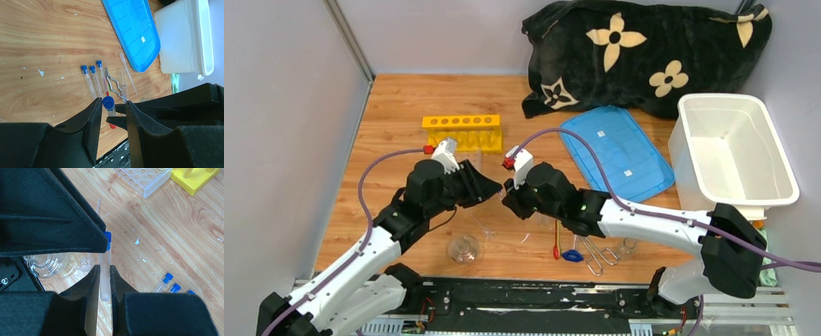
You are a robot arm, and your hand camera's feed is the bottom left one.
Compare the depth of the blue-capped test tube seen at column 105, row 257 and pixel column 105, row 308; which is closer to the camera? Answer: the blue-capped test tube seen at column 105, row 257
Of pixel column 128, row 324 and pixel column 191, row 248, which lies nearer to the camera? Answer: pixel column 128, row 324
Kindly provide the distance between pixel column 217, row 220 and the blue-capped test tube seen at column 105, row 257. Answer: around 27 cm
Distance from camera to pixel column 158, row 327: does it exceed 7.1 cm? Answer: no
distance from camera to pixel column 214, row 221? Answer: around 27 cm
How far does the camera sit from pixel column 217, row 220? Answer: around 27 cm
